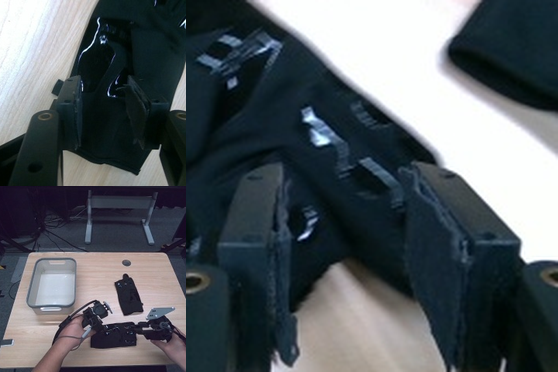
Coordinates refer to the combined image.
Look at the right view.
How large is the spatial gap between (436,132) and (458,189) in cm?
8.8

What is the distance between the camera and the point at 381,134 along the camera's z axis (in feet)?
0.523

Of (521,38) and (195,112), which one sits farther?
(521,38)

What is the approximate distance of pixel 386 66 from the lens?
0.182 metres

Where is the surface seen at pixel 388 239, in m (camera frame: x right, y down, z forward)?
(0.004, 0.016, 0.144)

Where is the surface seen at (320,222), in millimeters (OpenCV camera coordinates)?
(-16, 11, 145)

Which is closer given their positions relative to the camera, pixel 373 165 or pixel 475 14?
pixel 373 165

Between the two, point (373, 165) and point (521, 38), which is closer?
point (373, 165)

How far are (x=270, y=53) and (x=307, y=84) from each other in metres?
0.019

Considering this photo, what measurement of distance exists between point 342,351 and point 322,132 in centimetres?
6.9

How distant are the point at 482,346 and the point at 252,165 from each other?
0.097 metres

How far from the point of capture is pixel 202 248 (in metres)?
0.135

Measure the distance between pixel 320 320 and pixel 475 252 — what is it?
9.1 cm

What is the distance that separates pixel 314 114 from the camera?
15.7 centimetres

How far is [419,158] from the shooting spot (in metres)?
0.163

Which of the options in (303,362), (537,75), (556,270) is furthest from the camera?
(537,75)

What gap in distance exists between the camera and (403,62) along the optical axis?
0.603ft

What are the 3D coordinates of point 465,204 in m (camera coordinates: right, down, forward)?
(0.015, 0.003, 0.083)

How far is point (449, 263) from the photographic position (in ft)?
0.254

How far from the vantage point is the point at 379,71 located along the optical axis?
0.182 meters

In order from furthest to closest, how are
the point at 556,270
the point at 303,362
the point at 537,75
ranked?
the point at 537,75
the point at 303,362
the point at 556,270

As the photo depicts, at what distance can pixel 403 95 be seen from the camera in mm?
179

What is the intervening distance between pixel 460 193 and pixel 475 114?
98 mm
